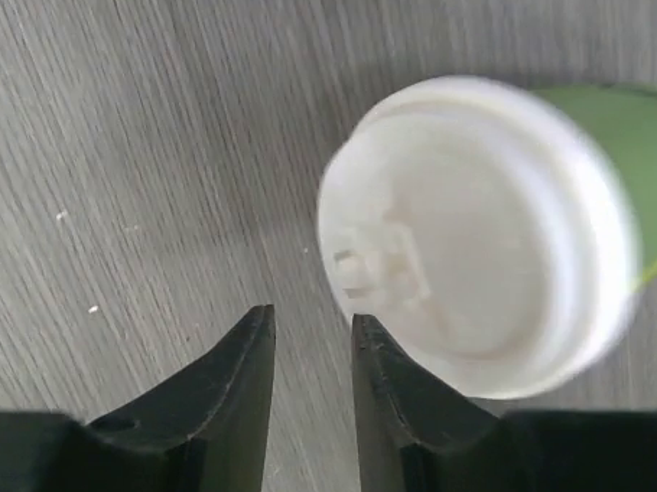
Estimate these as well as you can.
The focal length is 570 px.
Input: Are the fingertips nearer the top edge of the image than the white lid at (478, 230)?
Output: No.
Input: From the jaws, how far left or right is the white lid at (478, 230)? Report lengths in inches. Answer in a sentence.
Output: The left-right offset of the white lid at (478, 230) with respect to the end effector is 1.5 in right.
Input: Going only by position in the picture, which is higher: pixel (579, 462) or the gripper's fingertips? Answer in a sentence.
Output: In the picture, the gripper's fingertips appear higher than pixel (579, 462).
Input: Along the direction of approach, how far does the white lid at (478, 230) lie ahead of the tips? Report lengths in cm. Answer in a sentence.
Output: The approach depth from the fingertips to the white lid at (478, 230) is about 0.6 cm.
